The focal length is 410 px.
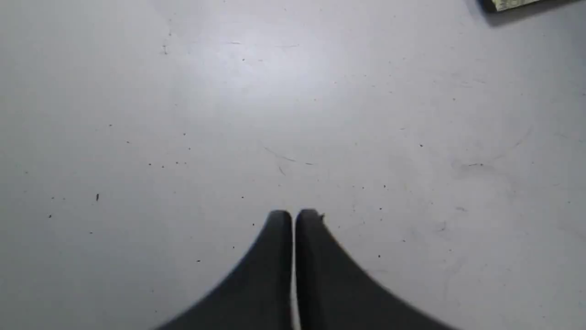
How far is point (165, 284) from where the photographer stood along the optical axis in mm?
244

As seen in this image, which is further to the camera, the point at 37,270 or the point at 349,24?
the point at 349,24

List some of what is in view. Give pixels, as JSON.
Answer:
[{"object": "fan", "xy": [508, 4]}]

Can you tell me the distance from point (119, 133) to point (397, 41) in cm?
19.6

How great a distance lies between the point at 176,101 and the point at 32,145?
9.3cm

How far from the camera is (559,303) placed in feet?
0.816

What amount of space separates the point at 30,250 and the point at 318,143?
0.607ft

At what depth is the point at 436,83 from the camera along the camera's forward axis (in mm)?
281

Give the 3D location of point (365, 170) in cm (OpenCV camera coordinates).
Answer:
(4.9, 1.9, 26.5)

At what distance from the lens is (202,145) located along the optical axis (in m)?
0.265

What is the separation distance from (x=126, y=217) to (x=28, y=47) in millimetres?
135

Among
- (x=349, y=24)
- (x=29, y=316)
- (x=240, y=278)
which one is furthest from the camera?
(x=349, y=24)

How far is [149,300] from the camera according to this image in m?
0.242

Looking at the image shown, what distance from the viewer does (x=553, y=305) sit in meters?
0.248

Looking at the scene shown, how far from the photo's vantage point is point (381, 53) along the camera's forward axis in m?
0.284

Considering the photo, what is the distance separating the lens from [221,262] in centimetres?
24.8

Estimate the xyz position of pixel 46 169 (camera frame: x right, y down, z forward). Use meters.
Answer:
(-0.150, 0.018, 0.259)

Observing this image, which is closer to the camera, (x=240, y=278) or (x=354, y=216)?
(x=240, y=278)
